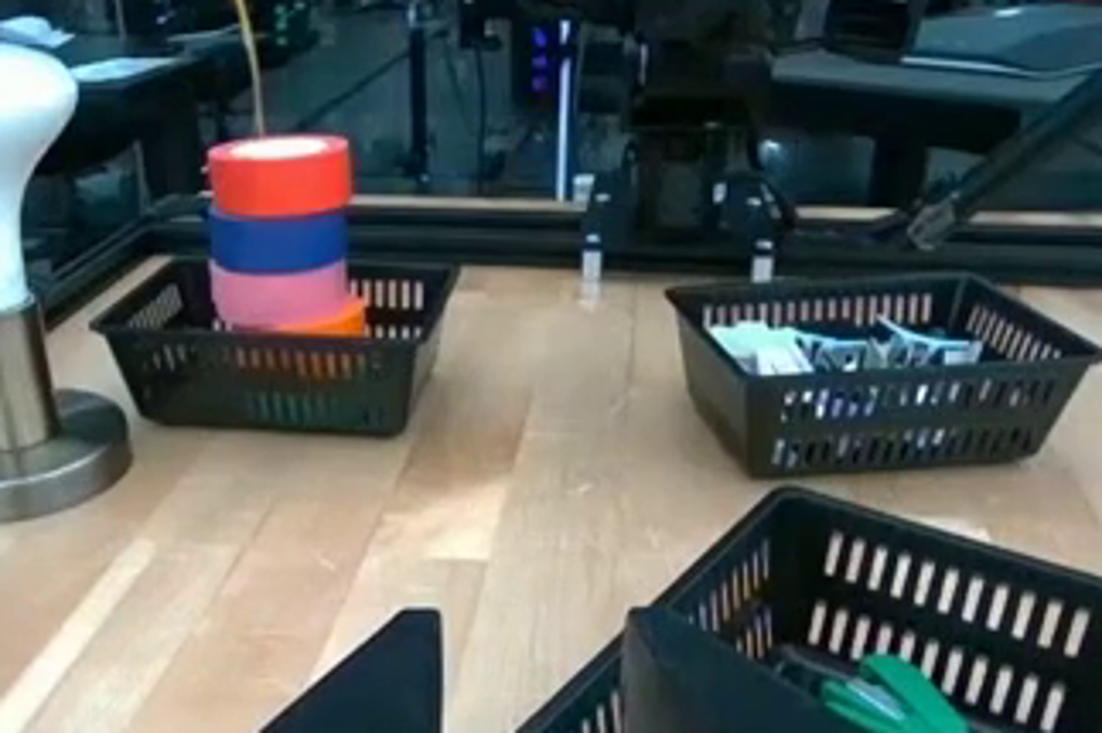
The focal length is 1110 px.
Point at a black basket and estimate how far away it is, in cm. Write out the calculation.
Location: (216, 380)
Endpoints: (110, 343), (434, 351)
Size in the image = √((434 − 110)² + (351 − 343)²) = 324 px
True size ≈ 14.8 cm
Depth = focal length × true size / size in the image = 1110 × 14.8 / 324 = 50.7 cm
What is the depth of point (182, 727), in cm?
33.7
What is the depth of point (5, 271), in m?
0.446
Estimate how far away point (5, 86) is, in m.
0.403
